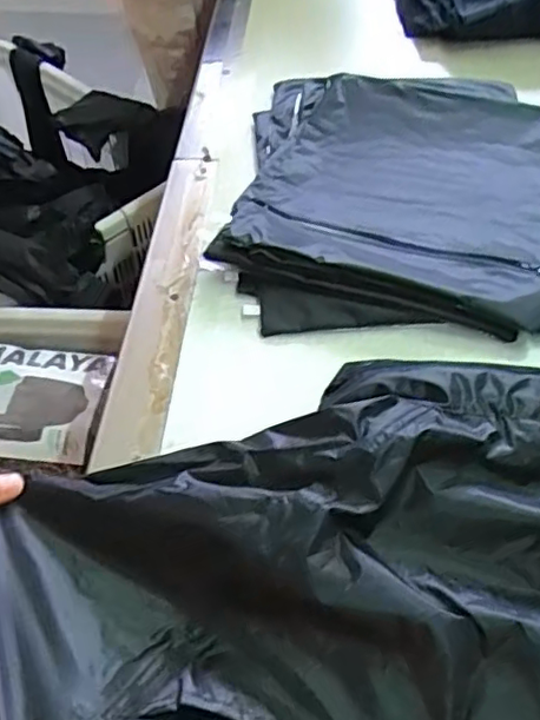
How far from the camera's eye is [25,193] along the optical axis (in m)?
1.388

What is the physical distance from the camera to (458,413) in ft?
1.494

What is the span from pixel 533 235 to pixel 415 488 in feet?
1.025

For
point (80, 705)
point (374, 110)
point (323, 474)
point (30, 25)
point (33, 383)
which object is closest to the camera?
point (80, 705)

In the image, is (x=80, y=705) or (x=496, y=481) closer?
(x=80, y=705)

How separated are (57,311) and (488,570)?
923 mm

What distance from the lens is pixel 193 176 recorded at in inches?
28.70

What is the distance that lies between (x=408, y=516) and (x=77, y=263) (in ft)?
3.154

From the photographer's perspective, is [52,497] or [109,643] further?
[52,497]

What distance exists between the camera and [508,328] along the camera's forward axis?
1.856 ft

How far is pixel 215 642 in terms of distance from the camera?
413 mm

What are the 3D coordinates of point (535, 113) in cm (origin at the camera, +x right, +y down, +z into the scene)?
(28.6, -26.5, 75.5)

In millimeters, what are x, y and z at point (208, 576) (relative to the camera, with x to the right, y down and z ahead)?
(-37, 131, 420)

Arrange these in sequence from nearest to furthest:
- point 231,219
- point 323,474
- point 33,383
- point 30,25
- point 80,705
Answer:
1. point 80,705
2. point 323,474
3. point 231,219
4. point 33,383
5. point 30,25

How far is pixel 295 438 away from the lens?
0.436 m

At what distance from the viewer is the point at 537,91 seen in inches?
31.68

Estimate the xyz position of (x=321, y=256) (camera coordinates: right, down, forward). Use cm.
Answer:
(4.3, -8.7, 59.4)

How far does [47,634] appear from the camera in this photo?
39.8cm

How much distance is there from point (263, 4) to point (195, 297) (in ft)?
1.747

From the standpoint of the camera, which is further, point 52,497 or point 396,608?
point 52,497

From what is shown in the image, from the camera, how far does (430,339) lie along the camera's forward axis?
1.872 feet

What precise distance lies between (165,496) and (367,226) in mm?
339

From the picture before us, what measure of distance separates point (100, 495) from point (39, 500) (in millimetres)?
46
